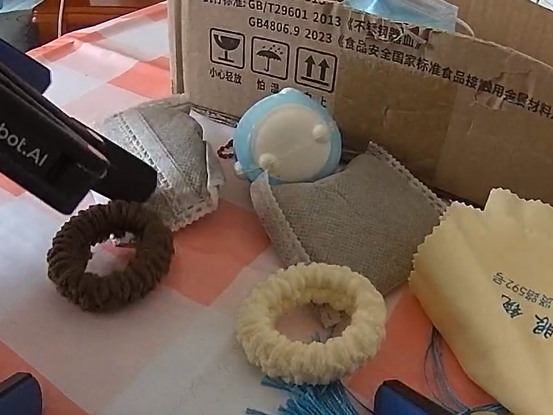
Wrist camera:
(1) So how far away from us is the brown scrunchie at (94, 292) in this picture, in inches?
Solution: 6.7 in
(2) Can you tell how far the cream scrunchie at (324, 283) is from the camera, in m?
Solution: 0.165 m
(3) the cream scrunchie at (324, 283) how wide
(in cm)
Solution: 4.6 cm
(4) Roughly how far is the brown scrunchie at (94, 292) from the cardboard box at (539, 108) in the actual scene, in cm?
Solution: 18.7 cm
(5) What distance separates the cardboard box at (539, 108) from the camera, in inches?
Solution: 6.8 in
